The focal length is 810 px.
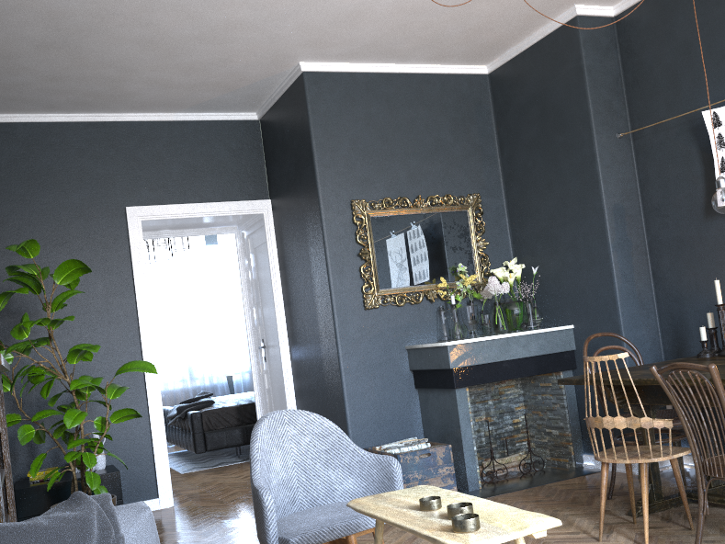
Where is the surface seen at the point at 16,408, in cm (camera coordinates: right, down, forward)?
(-245, 97, 577)

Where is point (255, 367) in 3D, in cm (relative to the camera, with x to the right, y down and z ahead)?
(-97, 86, 740)

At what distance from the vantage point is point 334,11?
16.0ft

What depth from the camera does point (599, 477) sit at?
5.10 metres

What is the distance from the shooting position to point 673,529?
372 cm

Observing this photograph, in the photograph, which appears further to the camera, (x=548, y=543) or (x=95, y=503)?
(x=548, y=543)

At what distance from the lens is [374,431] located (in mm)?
5561

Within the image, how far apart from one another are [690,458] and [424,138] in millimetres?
2844

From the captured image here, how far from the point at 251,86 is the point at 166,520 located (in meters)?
3.14

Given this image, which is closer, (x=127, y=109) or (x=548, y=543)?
(x=548, y=543)

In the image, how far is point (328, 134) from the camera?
18.7 feet

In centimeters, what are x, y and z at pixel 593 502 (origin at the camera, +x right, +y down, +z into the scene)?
(128, 128, 446)

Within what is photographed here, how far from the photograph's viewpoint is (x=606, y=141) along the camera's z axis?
524 centimetres

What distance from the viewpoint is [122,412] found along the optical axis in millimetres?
4914

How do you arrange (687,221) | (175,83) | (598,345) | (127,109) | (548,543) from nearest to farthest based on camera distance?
(548,543), (687,221), (598,345), (175,83), (127,109)

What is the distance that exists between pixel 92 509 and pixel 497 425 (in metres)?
3.99

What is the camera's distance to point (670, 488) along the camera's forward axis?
4.54 metres

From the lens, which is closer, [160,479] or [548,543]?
[548,543]

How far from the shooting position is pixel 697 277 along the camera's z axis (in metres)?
4.89

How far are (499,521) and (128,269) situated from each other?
15.3 ft

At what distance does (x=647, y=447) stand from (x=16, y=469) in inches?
168

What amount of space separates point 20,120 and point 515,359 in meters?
3.94

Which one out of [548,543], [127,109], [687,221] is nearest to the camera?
[548,543]
